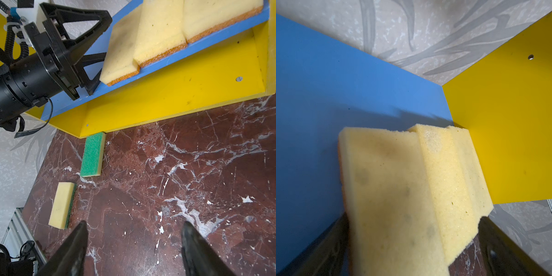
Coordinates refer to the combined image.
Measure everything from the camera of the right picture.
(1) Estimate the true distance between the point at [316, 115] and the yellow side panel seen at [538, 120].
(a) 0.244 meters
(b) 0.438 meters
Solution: (a)
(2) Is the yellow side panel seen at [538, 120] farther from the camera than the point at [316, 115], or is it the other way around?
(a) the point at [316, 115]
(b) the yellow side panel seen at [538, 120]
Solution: (b)
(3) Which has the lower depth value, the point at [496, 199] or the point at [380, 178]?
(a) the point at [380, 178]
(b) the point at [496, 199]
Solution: (a)
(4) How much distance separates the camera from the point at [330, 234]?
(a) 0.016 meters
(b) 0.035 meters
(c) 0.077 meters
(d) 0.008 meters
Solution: (c)
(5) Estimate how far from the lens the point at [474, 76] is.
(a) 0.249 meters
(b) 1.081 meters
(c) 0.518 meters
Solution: (a)
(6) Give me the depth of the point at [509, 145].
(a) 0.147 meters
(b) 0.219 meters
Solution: (b)
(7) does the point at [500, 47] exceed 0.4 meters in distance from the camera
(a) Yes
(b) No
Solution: (b)
